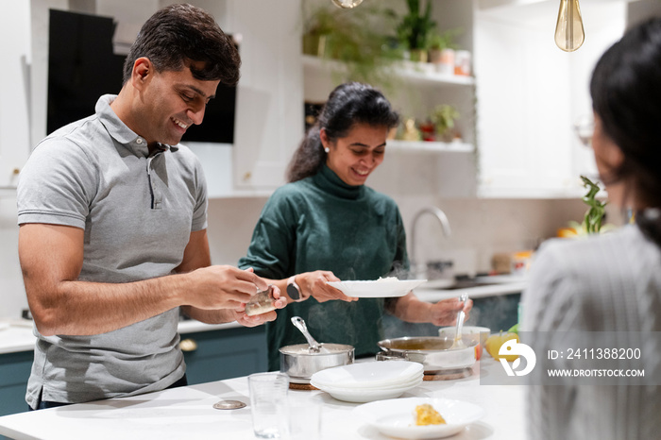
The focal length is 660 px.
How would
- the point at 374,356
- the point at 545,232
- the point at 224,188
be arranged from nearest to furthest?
the point at 374,356 → the point at 224,188 → the point at 545,232

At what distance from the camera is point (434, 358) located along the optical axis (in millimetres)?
1676

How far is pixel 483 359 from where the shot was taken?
6.45 feet

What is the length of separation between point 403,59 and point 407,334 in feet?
5.40

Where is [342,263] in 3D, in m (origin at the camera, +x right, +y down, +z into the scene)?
(0.04, 0.14, 2.15)

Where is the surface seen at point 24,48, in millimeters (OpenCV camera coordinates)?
(-1270, -710, 2756)

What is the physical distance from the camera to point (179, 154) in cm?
182

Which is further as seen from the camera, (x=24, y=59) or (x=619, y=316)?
(x=24, y=59)

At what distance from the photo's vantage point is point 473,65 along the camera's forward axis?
4.31 meters

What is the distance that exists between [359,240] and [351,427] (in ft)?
3.16

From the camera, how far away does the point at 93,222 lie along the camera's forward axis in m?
1.54

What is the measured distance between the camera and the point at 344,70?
3770 mm

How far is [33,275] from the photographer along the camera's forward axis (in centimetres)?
139

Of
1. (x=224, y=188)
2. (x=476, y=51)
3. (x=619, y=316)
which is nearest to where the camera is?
(x=619, y=316)

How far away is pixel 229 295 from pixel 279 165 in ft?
6.54

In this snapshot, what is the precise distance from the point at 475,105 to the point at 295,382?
10.1ft

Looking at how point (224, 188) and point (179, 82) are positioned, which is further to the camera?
point (224, 188)

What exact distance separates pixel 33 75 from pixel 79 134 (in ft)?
4.47

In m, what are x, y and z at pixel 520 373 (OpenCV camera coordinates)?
(0.49, 0.40, 1.73)

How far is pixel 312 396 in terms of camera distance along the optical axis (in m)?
1.52

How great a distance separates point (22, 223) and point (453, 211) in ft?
11.7

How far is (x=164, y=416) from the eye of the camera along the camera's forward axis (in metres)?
1.42

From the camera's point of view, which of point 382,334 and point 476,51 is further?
point 476,51
